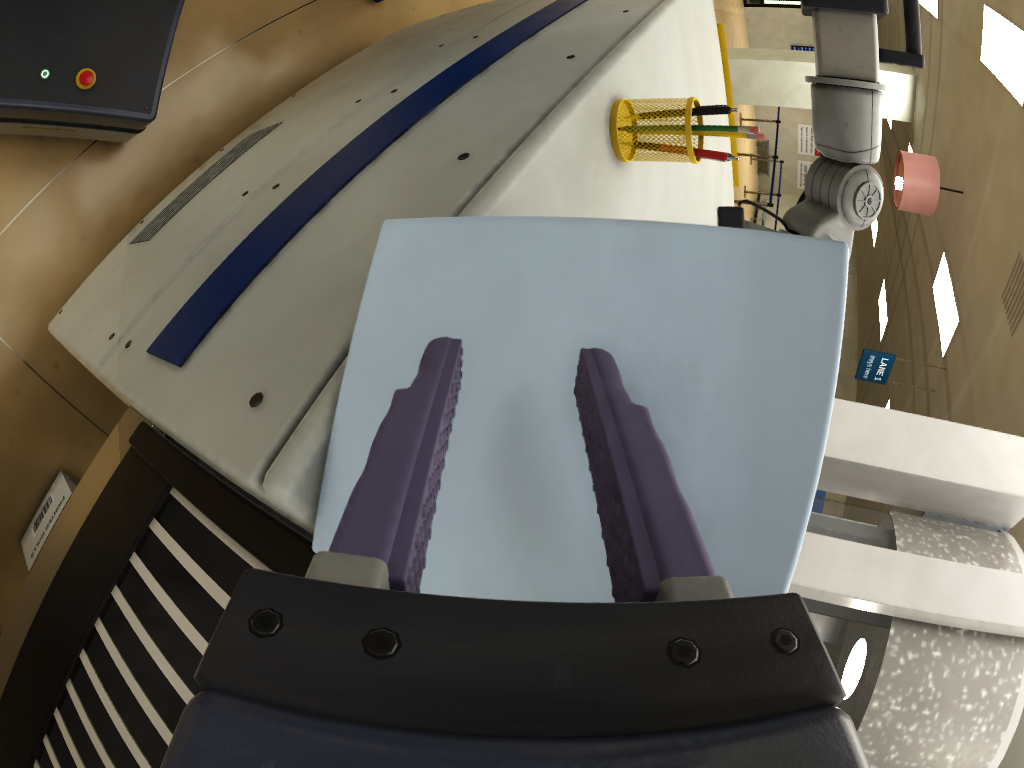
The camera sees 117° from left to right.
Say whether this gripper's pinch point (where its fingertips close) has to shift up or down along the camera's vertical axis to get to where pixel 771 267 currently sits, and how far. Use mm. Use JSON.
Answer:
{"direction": "up", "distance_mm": 38}

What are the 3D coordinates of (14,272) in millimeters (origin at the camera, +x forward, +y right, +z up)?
(749, -1176, 264)

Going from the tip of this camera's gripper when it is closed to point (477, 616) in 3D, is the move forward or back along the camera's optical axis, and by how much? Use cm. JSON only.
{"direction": "back", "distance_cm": 11.0}

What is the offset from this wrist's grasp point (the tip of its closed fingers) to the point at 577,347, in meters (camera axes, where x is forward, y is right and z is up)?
(0.037, 0.024, 0.009)

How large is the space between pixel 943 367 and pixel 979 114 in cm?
275.4

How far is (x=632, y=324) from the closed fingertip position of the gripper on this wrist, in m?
0.056

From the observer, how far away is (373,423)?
0.835 ft

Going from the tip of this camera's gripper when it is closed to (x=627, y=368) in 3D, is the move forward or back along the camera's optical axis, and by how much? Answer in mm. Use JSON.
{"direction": "forward", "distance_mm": 26}

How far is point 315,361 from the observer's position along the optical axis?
30.2 centimetres

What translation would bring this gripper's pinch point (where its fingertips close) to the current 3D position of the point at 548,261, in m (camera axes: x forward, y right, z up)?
(0.049, 0.014, 0.048)

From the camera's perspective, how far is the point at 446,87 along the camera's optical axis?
0.613 m

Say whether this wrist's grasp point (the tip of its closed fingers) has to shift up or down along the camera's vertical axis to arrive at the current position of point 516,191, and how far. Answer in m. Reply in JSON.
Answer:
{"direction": "up", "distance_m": 0.151}

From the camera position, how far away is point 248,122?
1224 mm

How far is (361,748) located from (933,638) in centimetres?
203.4

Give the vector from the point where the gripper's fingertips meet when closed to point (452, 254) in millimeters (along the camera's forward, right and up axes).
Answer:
(76, -32, 59)

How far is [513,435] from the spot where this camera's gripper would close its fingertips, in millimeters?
54

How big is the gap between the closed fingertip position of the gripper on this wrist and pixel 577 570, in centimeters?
8.8

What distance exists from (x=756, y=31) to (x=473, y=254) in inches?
643.03

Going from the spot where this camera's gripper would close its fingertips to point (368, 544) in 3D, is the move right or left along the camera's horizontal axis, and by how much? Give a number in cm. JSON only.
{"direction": "left", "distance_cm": 2.7}

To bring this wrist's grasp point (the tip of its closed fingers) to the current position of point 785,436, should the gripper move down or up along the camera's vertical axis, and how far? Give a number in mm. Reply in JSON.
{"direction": "down", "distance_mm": 25}
